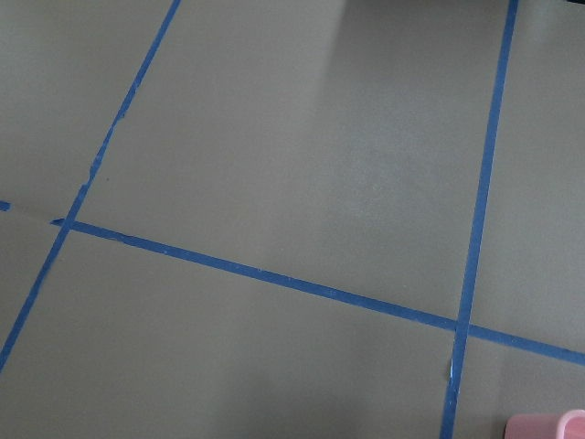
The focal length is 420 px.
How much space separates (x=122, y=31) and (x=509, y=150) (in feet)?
1.533

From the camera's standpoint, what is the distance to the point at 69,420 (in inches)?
14.52

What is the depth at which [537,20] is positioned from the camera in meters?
0.479

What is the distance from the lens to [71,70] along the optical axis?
50.3 cm

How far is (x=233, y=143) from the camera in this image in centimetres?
45.3

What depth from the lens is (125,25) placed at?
0.521 meters

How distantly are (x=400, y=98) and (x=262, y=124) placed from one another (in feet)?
0.499

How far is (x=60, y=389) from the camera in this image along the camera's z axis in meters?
0.379

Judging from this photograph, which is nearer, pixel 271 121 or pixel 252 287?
pixel 252 287

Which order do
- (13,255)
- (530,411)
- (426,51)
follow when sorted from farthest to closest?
(426,51)
(13,255)
(530,411)

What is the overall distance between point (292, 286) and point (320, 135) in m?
0.163

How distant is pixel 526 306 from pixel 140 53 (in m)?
0.494

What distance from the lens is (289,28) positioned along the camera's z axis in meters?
0.501

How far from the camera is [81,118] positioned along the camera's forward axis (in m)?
0.478

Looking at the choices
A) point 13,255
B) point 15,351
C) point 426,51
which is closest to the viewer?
point 15,351

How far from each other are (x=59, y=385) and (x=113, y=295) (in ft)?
0.293

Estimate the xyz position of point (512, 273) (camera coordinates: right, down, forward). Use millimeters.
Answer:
(200, 51, 385)

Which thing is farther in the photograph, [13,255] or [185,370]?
[13,255]

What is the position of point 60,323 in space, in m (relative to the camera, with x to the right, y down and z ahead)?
(-0.220, 0.100, 0.399)

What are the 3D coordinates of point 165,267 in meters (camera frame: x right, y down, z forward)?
(-0.124, 0.048, 0.411)

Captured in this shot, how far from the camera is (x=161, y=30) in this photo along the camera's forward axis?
51.3 cm

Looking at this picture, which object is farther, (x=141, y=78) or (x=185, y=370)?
(x=141, y=78)

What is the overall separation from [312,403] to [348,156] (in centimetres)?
23.8
